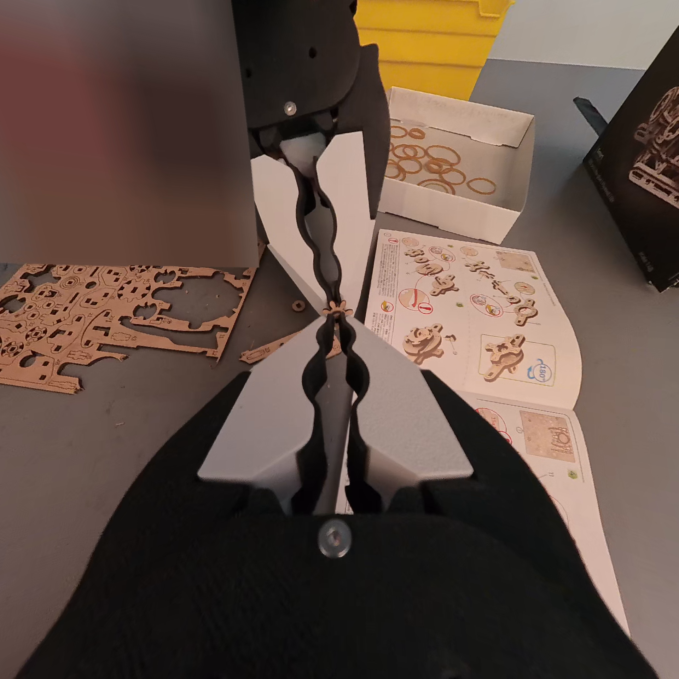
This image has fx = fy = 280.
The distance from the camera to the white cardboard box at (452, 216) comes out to twenty-five centimetres.
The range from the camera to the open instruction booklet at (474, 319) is twenty centimetres.
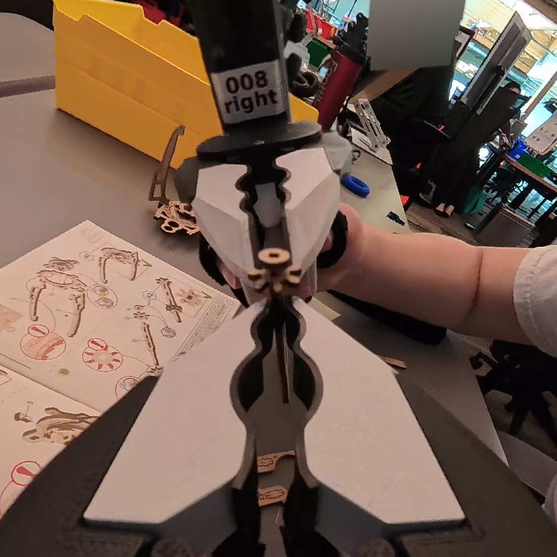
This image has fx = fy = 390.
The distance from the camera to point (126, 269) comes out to thirty-one centimetres.
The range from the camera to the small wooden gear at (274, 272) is thirteen centimetres.
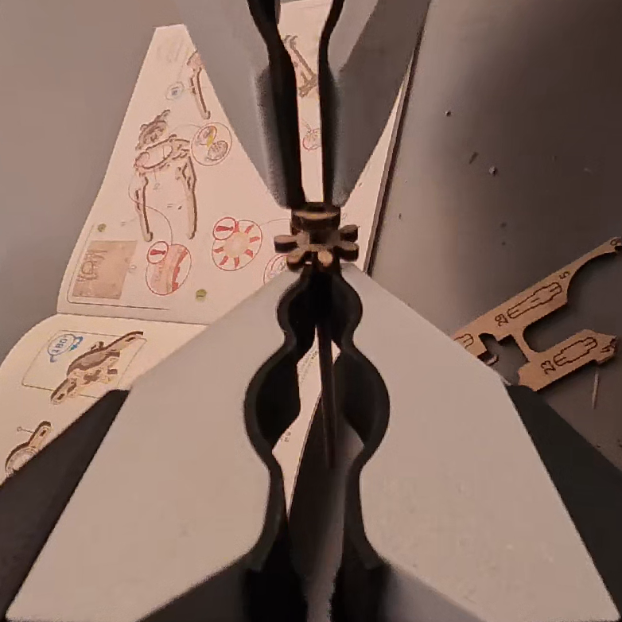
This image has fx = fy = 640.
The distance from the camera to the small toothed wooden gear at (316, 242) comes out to thirteen centimetres.
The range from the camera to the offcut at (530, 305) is nineteen centimetres.
